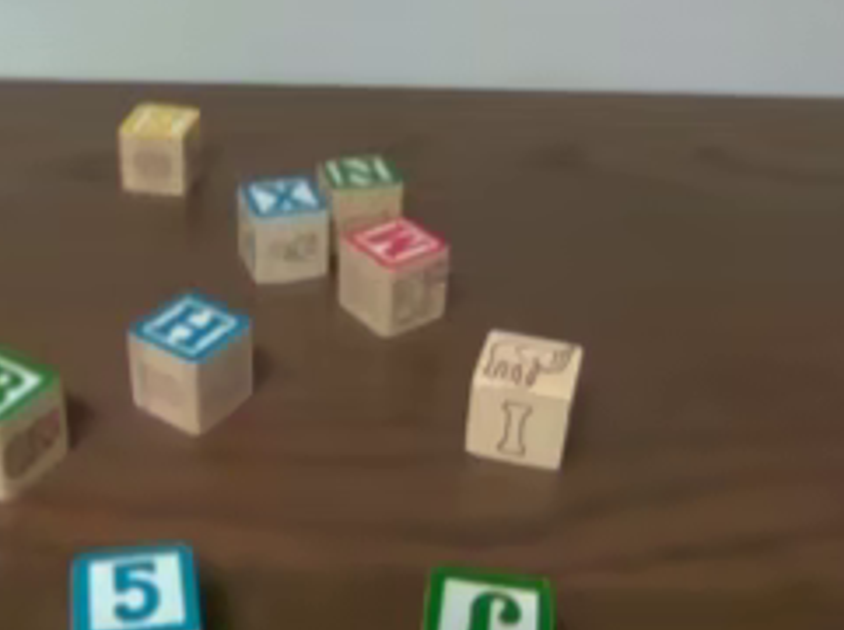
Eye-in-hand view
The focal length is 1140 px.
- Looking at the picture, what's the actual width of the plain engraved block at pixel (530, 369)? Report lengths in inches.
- 1.1in
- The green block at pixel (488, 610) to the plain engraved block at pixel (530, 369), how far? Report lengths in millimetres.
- 98mm
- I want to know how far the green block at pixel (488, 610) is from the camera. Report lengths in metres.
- 0.271m
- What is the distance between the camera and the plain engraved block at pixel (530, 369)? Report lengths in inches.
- 13.8in
